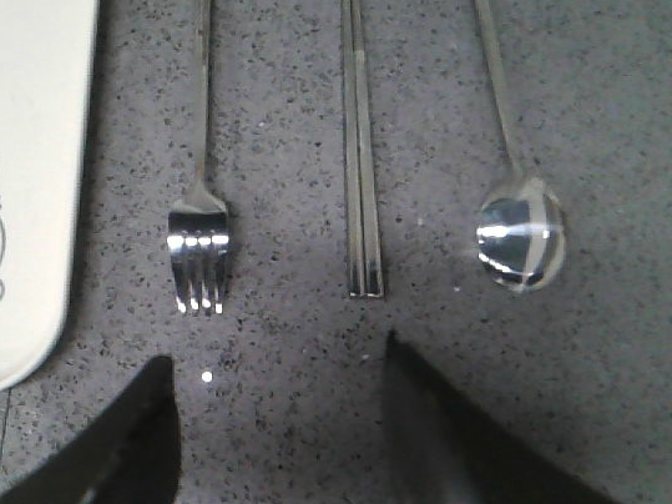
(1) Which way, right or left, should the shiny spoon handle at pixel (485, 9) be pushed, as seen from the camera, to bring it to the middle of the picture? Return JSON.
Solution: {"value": "left"}
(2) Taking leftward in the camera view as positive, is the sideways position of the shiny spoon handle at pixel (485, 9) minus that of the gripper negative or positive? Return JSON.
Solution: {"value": "negative"}
